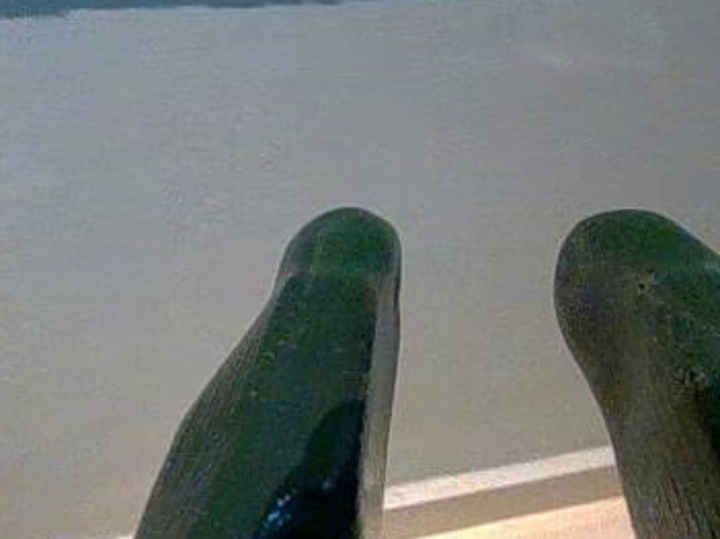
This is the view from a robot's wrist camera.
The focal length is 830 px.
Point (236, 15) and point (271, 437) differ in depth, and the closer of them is point (271, 437).
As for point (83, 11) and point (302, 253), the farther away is point (83, 11).
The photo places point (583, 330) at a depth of 9.6 cm.
